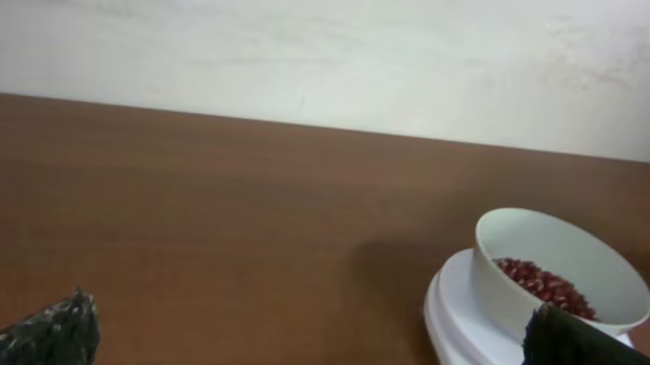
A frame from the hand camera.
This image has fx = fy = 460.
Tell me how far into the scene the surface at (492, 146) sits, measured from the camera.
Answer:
28.5 in.
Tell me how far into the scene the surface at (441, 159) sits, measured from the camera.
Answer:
25.2 in.
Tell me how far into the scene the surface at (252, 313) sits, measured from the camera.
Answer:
13.4 in.
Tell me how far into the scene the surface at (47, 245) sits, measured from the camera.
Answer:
13.9 in.
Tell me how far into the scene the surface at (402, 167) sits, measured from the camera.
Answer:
23.4 in.
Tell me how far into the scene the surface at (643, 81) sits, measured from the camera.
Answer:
28.1 in.
